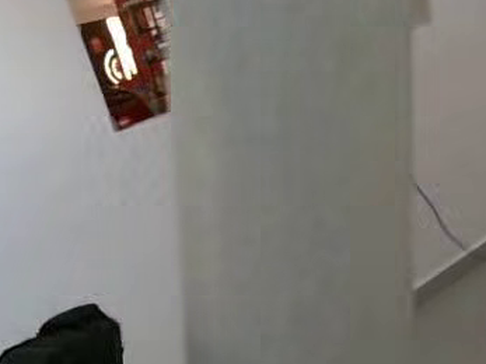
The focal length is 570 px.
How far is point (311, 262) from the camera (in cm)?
8.1
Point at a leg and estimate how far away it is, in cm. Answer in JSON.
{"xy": [296, 287], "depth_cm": 8.1}
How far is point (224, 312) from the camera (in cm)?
8.5
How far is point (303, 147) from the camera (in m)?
0.078
